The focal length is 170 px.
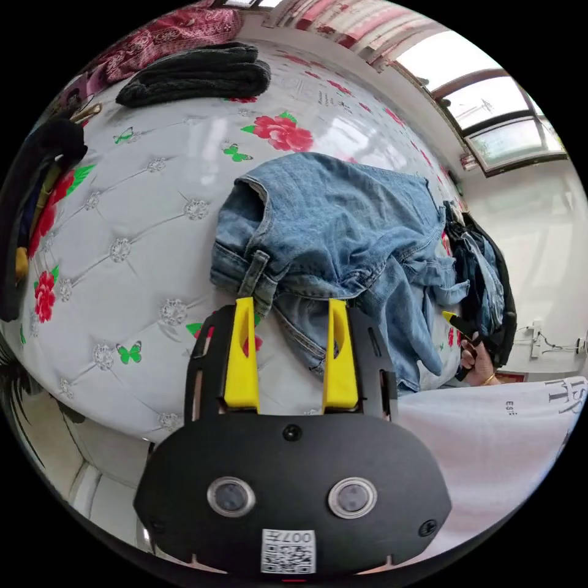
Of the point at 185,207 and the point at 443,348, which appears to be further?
the point at 443,348

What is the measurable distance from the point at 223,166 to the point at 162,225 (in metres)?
0.153

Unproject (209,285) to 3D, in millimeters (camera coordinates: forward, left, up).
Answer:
(227, 124, 20)

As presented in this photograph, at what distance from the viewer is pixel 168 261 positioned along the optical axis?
202 mm

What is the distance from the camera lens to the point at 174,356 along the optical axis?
0.195 m

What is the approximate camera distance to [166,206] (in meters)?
0.199

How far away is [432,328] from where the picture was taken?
467 mm

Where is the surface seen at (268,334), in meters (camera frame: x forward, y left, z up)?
(0.258, 0.043, -0.053)

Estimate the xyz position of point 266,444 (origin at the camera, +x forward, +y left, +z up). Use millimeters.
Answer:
(43, 10, -46)

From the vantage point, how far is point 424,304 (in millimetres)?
440

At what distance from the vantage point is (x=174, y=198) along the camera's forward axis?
20.5cm

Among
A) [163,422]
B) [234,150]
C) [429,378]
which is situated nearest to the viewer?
[163,422]

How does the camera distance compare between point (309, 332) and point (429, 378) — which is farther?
point (429, 378)

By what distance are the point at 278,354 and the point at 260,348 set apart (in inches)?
1.29

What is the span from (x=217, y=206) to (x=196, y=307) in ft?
0.530

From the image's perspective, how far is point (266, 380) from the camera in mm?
247

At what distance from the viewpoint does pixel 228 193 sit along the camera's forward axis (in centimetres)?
24.4

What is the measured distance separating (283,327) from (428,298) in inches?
18.64

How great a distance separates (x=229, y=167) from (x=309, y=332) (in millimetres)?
323

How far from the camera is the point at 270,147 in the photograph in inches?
11.18

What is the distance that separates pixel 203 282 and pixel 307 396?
25.0cm

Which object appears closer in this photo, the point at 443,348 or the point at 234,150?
the point at 234,150

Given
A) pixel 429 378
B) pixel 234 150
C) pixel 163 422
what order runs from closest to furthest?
pixel 163 422
pixel 234 150
pixel 429 378
